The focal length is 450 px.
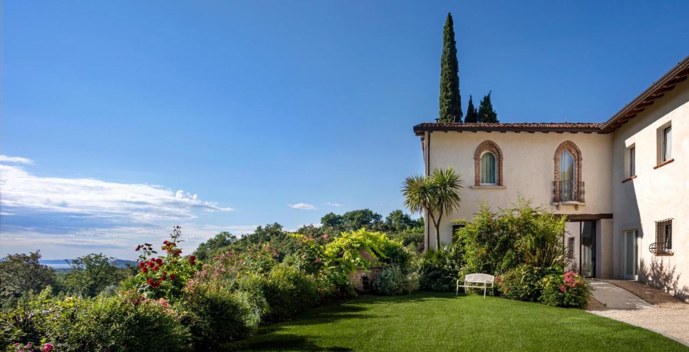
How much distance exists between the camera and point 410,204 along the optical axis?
58.2 feet

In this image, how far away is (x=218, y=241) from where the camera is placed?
35.7m

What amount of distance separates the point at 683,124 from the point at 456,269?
7.99 meters

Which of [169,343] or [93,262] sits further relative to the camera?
[93,262]

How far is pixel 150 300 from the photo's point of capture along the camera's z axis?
614 cm

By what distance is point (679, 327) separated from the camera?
29.9 ft

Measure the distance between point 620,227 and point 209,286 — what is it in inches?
637

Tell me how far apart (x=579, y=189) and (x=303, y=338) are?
15.4m

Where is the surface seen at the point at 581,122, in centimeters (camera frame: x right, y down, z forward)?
(990, -224, 1877)

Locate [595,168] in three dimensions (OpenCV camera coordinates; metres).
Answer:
(10.46, -0.30, 18.67)

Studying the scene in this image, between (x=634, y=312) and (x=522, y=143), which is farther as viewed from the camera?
(x=522, y=143)

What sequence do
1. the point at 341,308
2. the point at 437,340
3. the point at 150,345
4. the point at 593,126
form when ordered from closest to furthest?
the point at 150,345, the point at 437,340, the point at 341,308, the point at 593,126

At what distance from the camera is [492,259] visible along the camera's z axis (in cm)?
1451

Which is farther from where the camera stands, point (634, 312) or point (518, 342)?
point (634, 312)

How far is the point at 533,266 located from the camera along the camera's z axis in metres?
13.1

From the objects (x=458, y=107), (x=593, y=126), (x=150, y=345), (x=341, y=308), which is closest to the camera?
(x=150, y=345)

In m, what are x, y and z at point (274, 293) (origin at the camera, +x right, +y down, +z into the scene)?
(-1.46, 2.44, 9.33)

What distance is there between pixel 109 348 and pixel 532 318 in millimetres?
8070

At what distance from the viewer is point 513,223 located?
14.5m

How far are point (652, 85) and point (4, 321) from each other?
643 inches

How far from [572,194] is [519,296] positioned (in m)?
7.96

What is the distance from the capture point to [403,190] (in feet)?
59.2

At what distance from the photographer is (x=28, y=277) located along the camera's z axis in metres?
13.9
